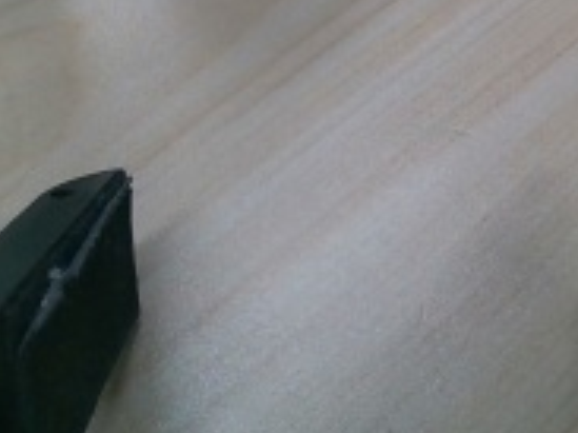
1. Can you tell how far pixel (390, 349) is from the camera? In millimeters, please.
107
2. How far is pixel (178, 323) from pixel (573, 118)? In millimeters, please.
81
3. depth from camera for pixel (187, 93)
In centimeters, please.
12.6
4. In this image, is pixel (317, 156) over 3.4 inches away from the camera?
Yep
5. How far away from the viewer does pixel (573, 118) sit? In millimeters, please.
126
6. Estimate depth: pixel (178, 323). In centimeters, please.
10.8
